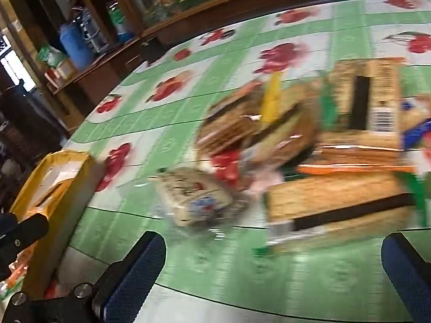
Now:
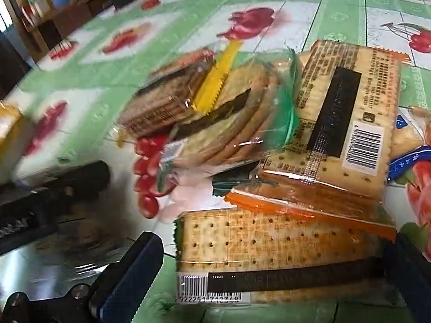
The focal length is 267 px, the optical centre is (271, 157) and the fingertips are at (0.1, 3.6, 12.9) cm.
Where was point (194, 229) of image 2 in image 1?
[277, 195]
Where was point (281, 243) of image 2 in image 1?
[339, 193]
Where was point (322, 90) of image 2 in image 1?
[349, 93]
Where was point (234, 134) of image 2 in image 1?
[295, 129]
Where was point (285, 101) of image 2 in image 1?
[325, 104]
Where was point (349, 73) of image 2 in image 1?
[363, 79]
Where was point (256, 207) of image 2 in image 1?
[319, 173]
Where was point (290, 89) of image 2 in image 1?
[326, 96]
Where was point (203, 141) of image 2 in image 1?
[274, 139]
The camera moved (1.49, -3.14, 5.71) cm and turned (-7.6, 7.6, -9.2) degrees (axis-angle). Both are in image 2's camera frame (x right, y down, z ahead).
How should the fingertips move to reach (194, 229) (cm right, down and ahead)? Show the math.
In image 1: (277, 195)
Lens distortion: small
With the camera's turn undone = (277, 195) rotated by (7.6, -7.6, 9.2) degrees = (238, 157)
Parallax in y = 157 - 229 = -72 px
Pixels from centre = 157 - 157 = 0 px
Depth = (focal length * move down - pixels from centre * move ahead) / parallax = (267 * (-3.14) - 0 * 5.71) / (-72) = (-838.38 - 0) / (-72) = -838.38 / (-72) = 11.6 cm
Right of the camera ≈ -3.5 cm
Down from the camera ≈ 3.3 cm
From the fingertips = (right, down, depth) - fingertips = (-3.5, 3.3, 11.6) - (0.1, 3.6, 12.9) = (-3.6, -0.3, -1.3) cm
Between the fingers? maybe
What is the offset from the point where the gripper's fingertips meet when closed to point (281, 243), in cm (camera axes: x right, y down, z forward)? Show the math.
In image 1: (339, 193)
Lens distortion: small
With the camera's turn undone = (339, 193) rotated by (7.6, -7.6, 9.2) degrees = (298, 164)
Parallax in y = 164 - 243 = -79 px
Pixels from centre = 164 - 157 = 7 px
Depth = (focal length * move down - pixels from centre * move ahead) / parallax = (267 * (-3.14) - 7 * 5.71) / (-79) = (-838.38 - 39.97) / (-79) = -878.35 / (-79) = 11.1 cm
Right of the camera = (x - centre x) * depth / focal length = (281 - 271) * 11.1 / 267 = 0.4 cm
Down from the camera = (y - centre y) * depth / focal length = (243 - 157) * 11.1 / 267 = 3.6 cm
From the fingertips = (right, down, depth) - fingertips = (0.4, 3.6, 11.1) - (0.1, 3.6, 12.9) = (0.3, 0.0, -1.8) cm
Between the fingers? yes
